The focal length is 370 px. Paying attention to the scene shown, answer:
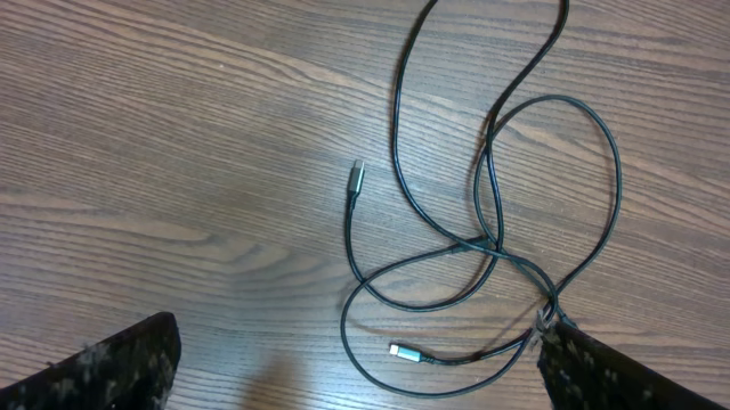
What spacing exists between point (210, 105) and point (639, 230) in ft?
1.361

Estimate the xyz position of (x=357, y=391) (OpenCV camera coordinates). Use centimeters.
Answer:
(-0.8, 17.1, 34.0)

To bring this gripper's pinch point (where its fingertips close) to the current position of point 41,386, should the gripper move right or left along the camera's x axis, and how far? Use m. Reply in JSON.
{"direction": "left", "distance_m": 0.050}

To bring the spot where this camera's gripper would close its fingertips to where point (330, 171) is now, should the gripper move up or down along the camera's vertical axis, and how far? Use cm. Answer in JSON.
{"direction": "up", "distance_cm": 6.3}

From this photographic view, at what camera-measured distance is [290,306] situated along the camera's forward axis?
32.7cm

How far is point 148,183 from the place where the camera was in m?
0.306

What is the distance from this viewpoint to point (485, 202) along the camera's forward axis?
1.117 feet

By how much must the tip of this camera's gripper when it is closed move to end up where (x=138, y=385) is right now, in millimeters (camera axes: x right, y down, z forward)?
(-49, 6, -15)

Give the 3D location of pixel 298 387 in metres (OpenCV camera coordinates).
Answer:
(-0.061, 0.165, 0.333)

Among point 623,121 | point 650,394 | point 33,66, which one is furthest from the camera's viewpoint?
point 623,121

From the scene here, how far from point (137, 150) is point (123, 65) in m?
0.069

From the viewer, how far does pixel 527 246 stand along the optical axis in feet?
1.142

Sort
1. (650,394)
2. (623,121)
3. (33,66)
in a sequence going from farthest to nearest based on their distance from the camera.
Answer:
(623,121)
(33,66)
(650,394)

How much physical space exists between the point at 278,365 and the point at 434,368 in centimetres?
14.3

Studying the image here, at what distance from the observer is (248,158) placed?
1.029 ft

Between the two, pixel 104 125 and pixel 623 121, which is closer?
pixel 104 125

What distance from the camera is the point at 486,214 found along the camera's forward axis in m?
0.342

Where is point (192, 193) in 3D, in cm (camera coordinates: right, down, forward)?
(-14.6, -1.1, 31.1)

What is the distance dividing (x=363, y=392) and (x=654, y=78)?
0.404 metres

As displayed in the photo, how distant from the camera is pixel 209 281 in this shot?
31.8 centimetres

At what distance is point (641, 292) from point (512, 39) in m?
0.278

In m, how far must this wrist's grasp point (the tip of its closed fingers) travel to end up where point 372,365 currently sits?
0.269

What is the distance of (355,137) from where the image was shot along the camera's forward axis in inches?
12.68

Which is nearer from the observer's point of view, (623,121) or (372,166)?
(372,166)

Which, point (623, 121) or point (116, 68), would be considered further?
point (623, 121)

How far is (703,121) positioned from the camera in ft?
1.176

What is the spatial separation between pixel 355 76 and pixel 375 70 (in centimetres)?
1.9
